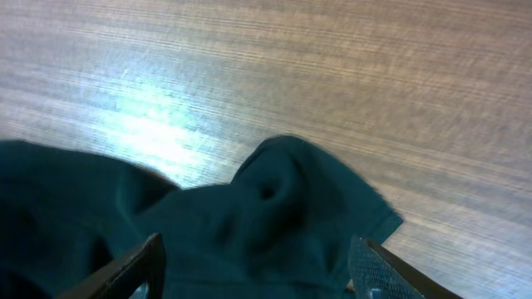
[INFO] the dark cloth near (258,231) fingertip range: 6 centimeters
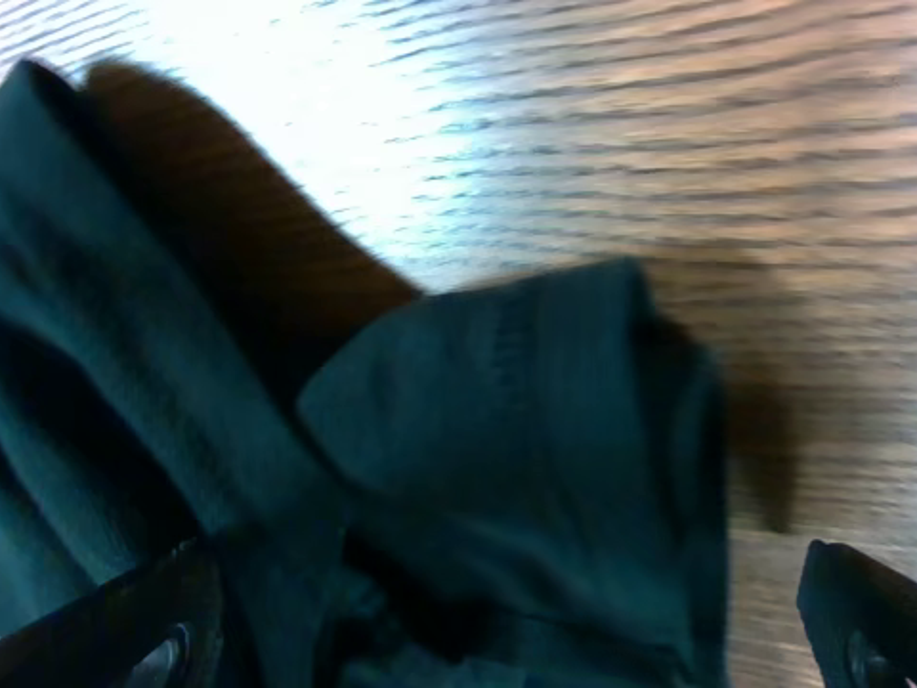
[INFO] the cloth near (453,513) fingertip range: 2 centimeters
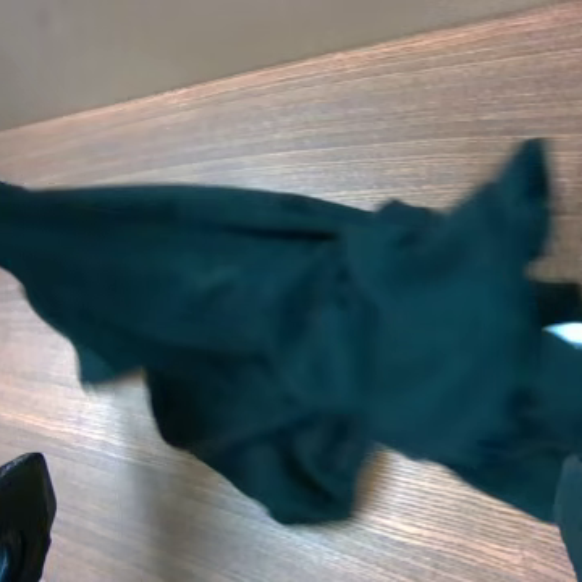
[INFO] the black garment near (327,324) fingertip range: 27 centimeters
